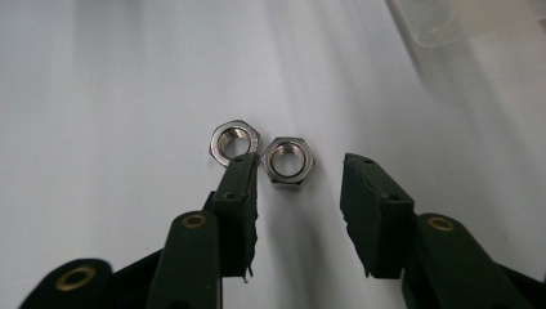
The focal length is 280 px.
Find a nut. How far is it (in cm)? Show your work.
Pixel: (285, 144)
Opposite edges: (270, 143), (306, 179)
Span in the image = √((306 - 270)² + (179 - 143)²) = 51 px
Real span ≈ 2.2 cm
Depth = focal length × real span / span in the image = 280 × 2.2 / 51 = 12.1 cm
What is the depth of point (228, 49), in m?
0.154
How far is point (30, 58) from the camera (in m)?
0.161
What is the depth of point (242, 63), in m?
0.150
